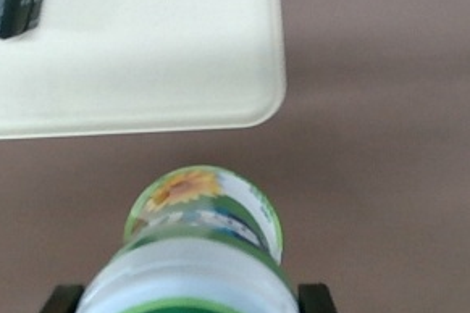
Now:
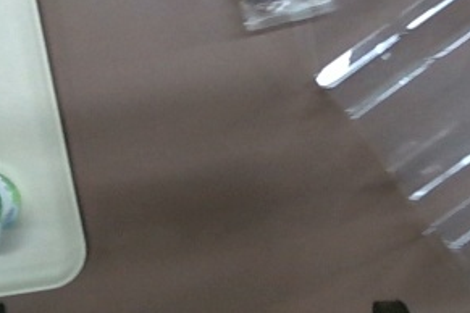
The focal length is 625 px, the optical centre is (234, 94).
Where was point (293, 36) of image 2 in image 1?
out of view
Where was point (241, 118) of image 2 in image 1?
out of view
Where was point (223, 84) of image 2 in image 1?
out of view
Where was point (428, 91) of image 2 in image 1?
out of view
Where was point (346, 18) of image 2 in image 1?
out of view
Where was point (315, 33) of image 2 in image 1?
out of view
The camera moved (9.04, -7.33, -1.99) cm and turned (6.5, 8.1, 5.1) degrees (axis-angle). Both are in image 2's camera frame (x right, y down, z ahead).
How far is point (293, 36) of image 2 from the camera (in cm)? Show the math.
Match in image 1: out of view, so can't triangulate
Depth by eye ≈ 48.1 cm
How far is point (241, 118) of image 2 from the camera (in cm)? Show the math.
Match in image 1: out of view, so can't triangulate
Depth by eye ≈ 49.2 cm
